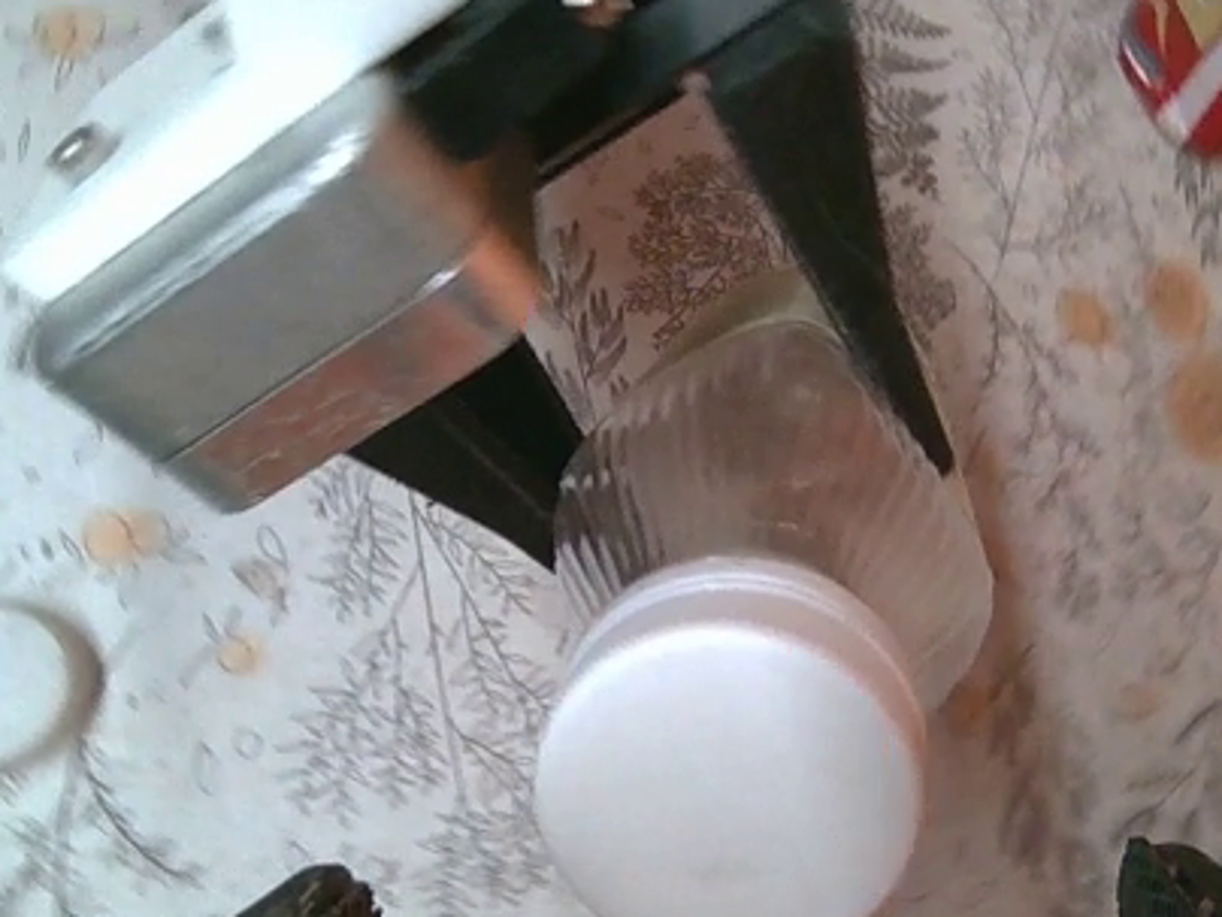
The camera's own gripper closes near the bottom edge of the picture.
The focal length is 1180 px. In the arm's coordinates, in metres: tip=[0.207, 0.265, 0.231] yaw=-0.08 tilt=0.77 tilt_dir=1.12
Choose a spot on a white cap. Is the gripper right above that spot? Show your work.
White cap: pixel (727, 761)
Where the gripper would land: (669, 887)
Gap right in the image ≈ 0.003 m
Gap up in the image ≈ 0.012 m
Image right, in the arm's axes = (cos(yaw), sin(yaw)) = (cos(-0.08), sin(-0.08)) = (0.997, -0.080)
Image up, in the arm's axes = (-sin(yaw), cos(yaw)) = (0.080, 0.997)
Move = gap right × image right + gap up × image up = 0.003 × (0.997, -0.080) + 0.012 × (0.080, 0.997) = (0.004, 0.012) m
Target = tip + move = (0.207, 0.265) + (0.004, 0.012) = (0.211, 0.277) m
Distance to move = √(0.004² + 0.012²) = 0.013 m
Lined up (within 0.02 m)? 0.013 < 0.02, so yes
